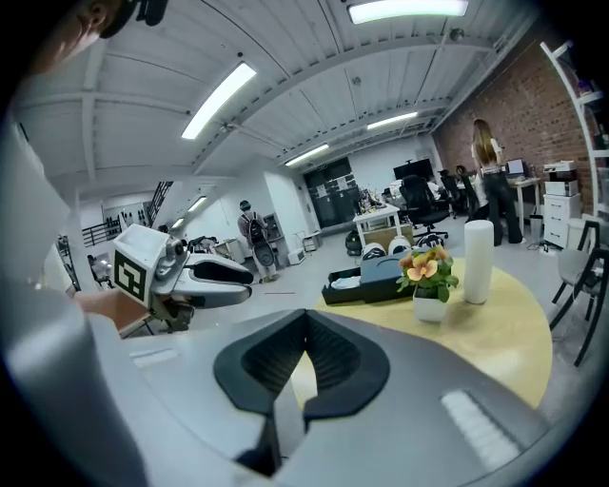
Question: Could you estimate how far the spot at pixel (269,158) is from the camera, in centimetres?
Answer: 365.9

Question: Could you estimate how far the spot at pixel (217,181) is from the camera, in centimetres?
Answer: 374.5

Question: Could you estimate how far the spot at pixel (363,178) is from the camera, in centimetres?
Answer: 440.2

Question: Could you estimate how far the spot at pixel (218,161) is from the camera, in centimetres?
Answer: 283.2

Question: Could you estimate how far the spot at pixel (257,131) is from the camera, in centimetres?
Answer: 238.2

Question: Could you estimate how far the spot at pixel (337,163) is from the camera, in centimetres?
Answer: 459.4

